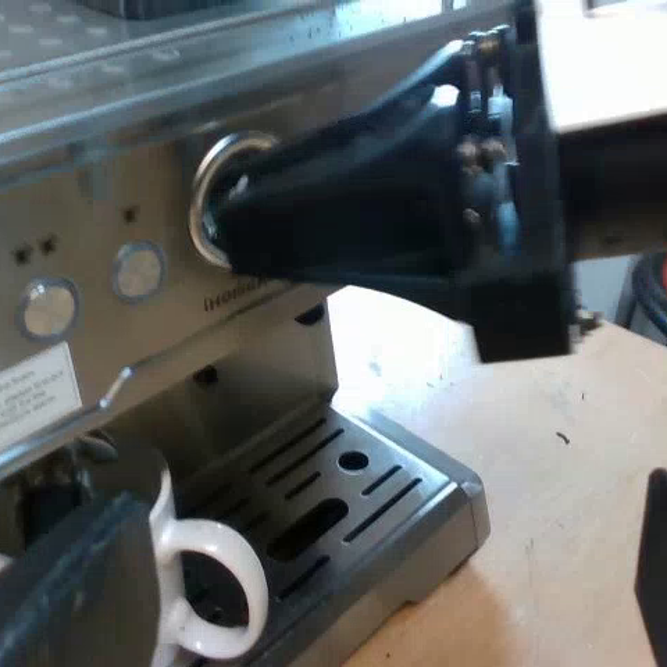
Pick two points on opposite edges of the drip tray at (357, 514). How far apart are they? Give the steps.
Actual size ≈ 13.0 cm
Edge pixels: (260, 440), (377, 626)
Size in pixels = √((377 - 260)² + (626 - 440)²) = 220 px
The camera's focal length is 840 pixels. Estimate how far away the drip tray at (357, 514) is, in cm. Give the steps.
Distance = focal length · actual size / size in pixels = 840 · 13.0 / 220 = 49.6 cm
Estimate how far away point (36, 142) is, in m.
0.21
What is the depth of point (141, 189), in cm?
24.2
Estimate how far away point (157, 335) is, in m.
0.27
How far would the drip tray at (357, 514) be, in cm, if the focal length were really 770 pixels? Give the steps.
Distance = focal length · actual size / size in pixels = 770 · 13.0 / 220 = 45.5 cm
